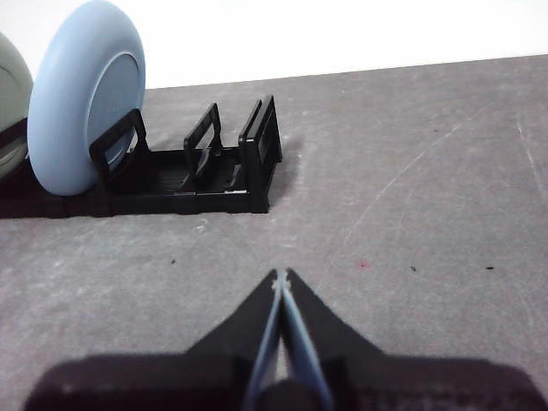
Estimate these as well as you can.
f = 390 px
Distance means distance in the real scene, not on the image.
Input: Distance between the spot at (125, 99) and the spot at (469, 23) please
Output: 59.1 centimeters
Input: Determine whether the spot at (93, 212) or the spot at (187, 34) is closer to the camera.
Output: The spot at (93, 212)
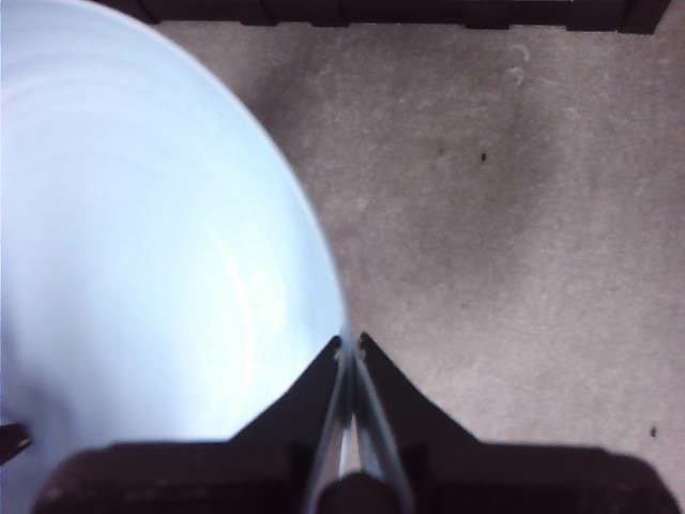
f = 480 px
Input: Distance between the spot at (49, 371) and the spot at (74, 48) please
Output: 11.9 centimeters
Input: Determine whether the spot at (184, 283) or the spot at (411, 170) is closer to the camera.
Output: The spot at (184, 283)
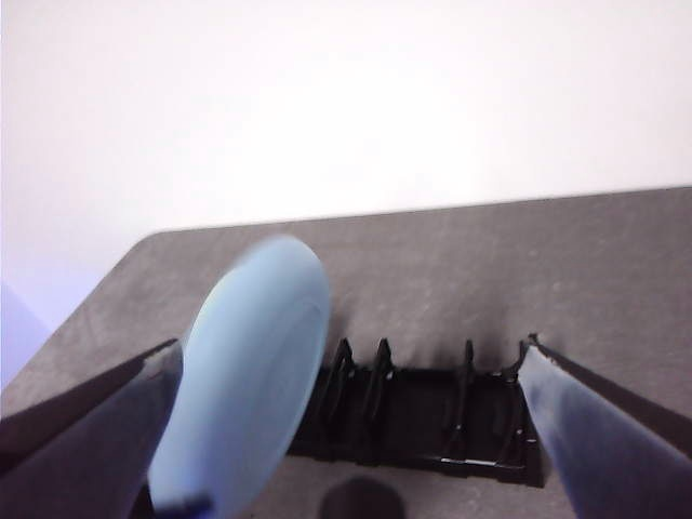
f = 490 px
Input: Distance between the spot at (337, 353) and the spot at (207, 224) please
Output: 58.2 centimeters
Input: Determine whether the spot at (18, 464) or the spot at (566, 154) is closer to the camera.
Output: The spot at (18, 464)
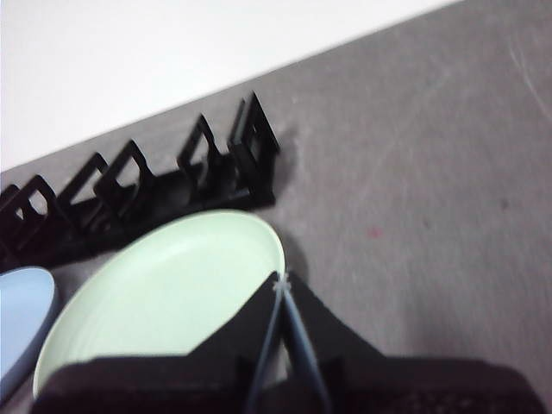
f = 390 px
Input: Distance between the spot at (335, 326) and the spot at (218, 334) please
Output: 2.7 centimeters
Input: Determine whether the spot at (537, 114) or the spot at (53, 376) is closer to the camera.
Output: The spot at (53, 376)
